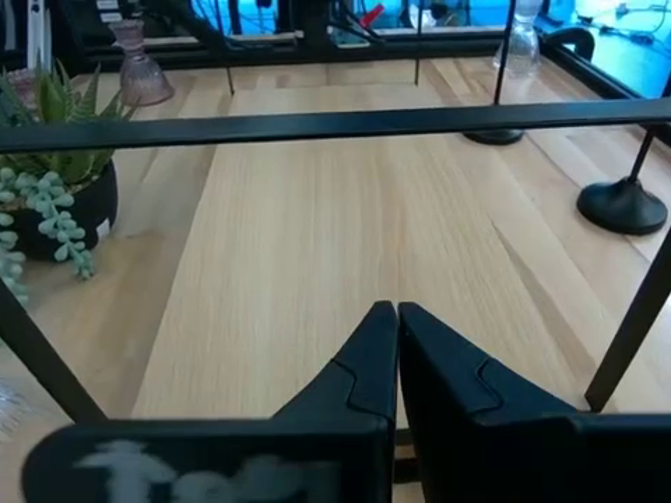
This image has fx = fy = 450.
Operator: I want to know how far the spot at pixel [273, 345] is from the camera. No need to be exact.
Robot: About 27 cm
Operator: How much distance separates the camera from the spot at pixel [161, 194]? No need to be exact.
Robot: About 42 cm
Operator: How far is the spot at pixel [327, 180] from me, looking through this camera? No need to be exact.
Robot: About 42 cm
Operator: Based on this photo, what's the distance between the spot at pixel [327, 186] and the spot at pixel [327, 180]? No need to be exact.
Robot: About 1 cm
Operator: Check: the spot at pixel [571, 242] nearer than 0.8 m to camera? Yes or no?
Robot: Yes
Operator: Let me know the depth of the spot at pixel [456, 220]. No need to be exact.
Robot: About 37 cm
